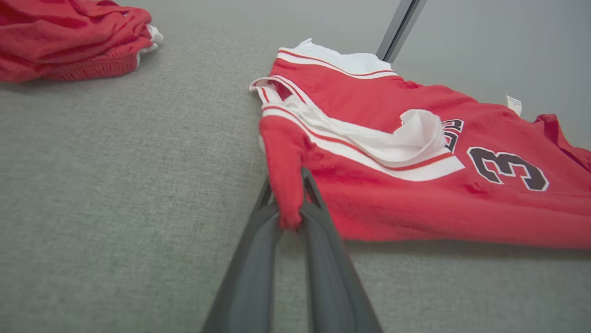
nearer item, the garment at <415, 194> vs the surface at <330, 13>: garment at <415, 194>
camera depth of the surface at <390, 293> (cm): 13
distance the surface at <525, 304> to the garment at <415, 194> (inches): 4
